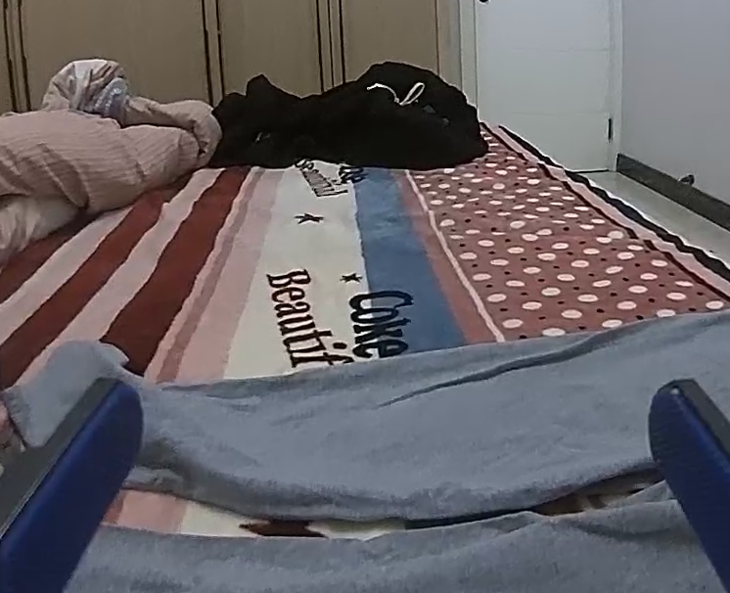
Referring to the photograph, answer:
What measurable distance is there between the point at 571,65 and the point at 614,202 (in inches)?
87.50

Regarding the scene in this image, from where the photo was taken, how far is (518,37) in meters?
2.664

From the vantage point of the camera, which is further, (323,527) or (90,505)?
(323,527)

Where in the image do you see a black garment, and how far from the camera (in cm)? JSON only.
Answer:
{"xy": [351, 127], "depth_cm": 117.4}

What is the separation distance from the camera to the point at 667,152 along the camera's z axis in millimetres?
2500

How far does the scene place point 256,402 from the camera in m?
0.467

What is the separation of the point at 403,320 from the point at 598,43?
2.737 metres

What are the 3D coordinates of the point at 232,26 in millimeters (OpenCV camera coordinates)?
(-498, -969, 1997)

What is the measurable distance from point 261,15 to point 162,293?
1.655 m

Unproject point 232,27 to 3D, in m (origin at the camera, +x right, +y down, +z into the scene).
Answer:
(-0.498, -0.965, 1.997)

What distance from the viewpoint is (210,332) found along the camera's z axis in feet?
1.951

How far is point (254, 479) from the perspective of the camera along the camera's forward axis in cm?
35.6

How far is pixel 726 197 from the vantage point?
2.109 m

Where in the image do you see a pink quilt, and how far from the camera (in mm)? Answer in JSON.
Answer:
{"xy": [9, 176], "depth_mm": 832}

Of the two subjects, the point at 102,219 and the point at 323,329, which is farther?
the point at 102,219

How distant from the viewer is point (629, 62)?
8.732 ft

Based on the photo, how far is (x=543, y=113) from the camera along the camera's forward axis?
2.850m

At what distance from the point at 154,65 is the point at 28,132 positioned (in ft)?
4.265

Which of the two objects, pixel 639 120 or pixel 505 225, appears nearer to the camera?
pixel 505 225

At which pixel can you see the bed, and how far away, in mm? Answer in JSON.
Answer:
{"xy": [500, 254], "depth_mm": 708}
